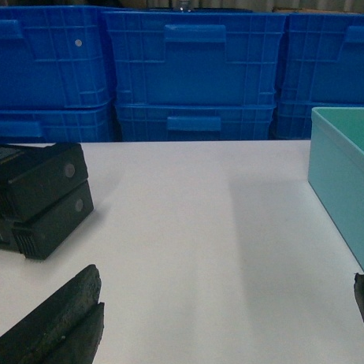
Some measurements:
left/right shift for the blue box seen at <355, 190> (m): 0.132 to the right
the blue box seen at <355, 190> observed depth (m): 0.296
